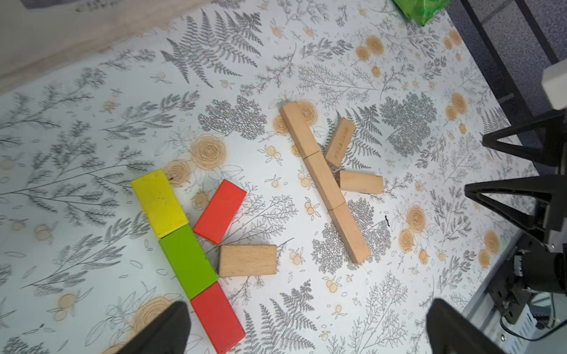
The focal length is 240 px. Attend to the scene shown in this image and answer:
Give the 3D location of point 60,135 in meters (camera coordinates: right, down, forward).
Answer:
(-0.221, -0.039, 0.264)

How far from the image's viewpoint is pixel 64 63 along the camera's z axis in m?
0.277

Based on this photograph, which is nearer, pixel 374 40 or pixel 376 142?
pixel 376 142

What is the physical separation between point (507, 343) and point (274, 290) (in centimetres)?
40.9

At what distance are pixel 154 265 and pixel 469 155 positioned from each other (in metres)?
0.551

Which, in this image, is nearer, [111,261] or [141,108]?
[111,261]

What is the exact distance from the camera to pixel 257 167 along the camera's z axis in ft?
1.046

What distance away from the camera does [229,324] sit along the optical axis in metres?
0.243

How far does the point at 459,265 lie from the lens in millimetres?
383

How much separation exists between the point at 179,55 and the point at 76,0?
0.108 meters

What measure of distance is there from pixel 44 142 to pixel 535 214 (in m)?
0.487

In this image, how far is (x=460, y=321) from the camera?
3.03 inches

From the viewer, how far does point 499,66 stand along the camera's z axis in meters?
0.557

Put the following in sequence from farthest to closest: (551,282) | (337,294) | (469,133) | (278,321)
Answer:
(469,133), (551,282), (337,294), (278,321)

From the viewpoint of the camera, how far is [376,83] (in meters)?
0.420

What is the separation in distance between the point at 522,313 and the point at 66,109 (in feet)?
2.329

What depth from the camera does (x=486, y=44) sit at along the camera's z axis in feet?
1.842

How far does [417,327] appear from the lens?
0.335 m

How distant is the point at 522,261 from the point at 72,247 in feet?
2.127

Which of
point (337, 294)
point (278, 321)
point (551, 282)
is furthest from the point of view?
point (551, 282)

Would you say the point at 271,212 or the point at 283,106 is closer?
the point at 271,212

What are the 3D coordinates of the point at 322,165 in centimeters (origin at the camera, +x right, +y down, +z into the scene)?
(5.6, -1.6, 33.2)

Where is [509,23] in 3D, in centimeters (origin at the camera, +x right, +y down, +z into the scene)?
(52.5, -33.6, 51.7)
